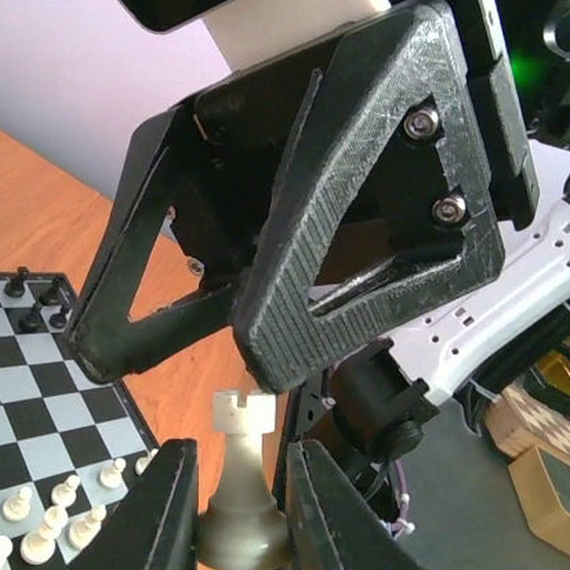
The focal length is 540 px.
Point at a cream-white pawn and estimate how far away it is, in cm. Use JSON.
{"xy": [39, 543], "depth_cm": 32.1}
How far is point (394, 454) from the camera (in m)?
0.450
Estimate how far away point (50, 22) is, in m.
0.711
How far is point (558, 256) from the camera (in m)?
0.416
